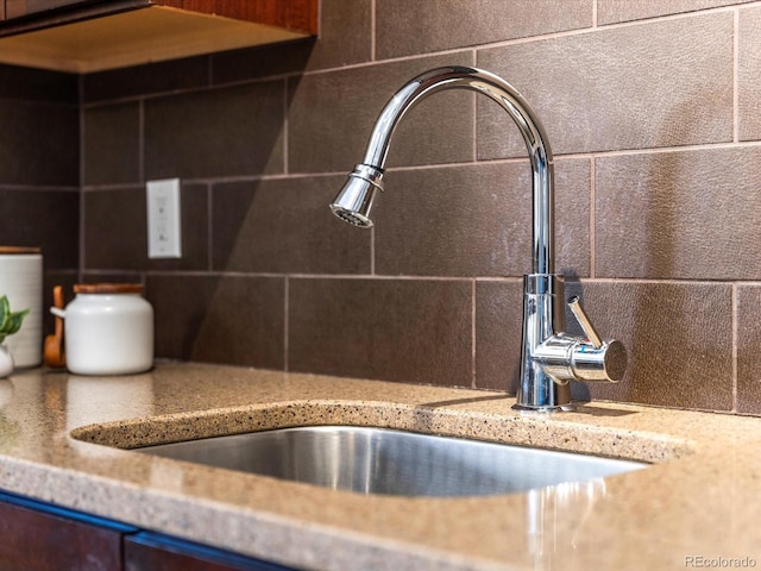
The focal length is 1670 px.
1. Estimate how far from the lens the chrome faucet is. Answer in metres. Format: JSON
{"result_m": 1.83}
2. If you stretched a string from the sink basin located at (390,462) straight to the chrome faucet located at (540,284), how long would it be (metres)? Format: JSON
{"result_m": 0.27}
3. Can you tell me which is farther away, the sink basin or the canister lid located at (108,288)? Format: JSON
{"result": "canister lid"}
4. Give the 3D distance separating the white switch plate located at (164,219) and the canister lid located at (108,288). Answer in metres. Format: JSON
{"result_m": 0.21}
5. What's the length of the vector from the white ceramic canister located at (107,330) to point (63,192) (metres)? Format: JSON
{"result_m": 0.40}
6. I want to know how far the white switch plate is from the camera. Answer in metres. Format: JSON
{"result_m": 2.39}
7. What's the z-distance of the white ceramic canister located at (107,330) from the camera (metres)? Format: JSON
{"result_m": 2.20}
